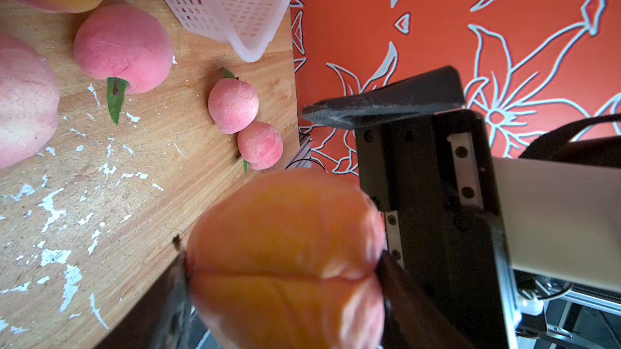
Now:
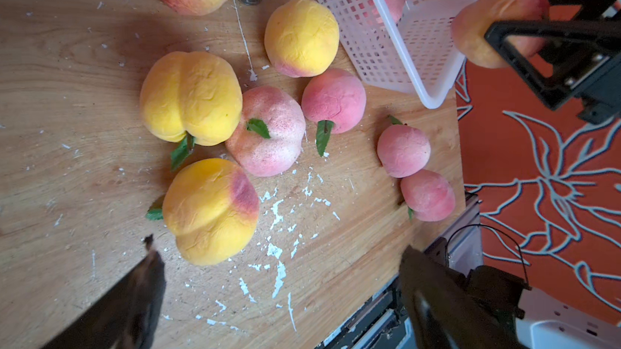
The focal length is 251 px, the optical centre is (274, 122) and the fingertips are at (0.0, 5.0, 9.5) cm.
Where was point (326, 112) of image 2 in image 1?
[108, 66]
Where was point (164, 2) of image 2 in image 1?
out of view
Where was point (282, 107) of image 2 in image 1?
out of view
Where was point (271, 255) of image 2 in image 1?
[50, 263]
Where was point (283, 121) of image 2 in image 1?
out of view
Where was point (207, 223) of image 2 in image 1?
out of view
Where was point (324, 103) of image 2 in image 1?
[101, 54]
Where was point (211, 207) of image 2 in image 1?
out of view
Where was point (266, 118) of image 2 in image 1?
out of view
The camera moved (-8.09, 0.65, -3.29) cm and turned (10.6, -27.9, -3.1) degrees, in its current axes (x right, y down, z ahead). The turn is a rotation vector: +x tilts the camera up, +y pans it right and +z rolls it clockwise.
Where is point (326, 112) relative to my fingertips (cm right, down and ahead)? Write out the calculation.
Same point in image 1: (108, 66)
Lens distortion: small
Without the rotation = (108, 66) rotated by (-10.6, 27.9, 3.1) degrees = (253, 115)
Shift in x = 253 - 326 = -73 px
Pixels from centre = 253 - 274 = -21 px
Depth = (focal length * move right - pixels from centre * move ahead) / shift = (251 * (-8.09) - (-21) * (-3.29)) / (-73) = (-2030.59 - 69.09) / (-73) = -2099.68 / (-73) = 28.8 cm
Right of the camera = (x - centre x) * depth / focal length = (326 - 274) * 28.8 / 251 = 6.0 cm
Down from the camera = (y - centre y) * depth / focal length = (112 - 122) * 28.8 / 251 = -1.1 cm
From the fingertips = (right, down, depth) - fingertips = (6.0, -1.1, 28.8) - (0.0, 5.0, 9.5) = (6.0, -6.1, 19.3) cm
Would closing now pinch that exact spot? no
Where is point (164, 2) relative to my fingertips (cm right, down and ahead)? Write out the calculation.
Same point in image 1: out of view, so can't triangulate
Depth by eye ≈ 21.2 cm
Right of the camera ≈ -9.3 cm
Down from the camera ≈ -9.6 cm
From the fingertips = (right, down, depth) - fingertips = (-9.3, -9.6, 21.2) - (0.0, 5.0, 9.5) = (-9.3, -14.6, 11.7) cm
Would closing now pinch that exact spot? no
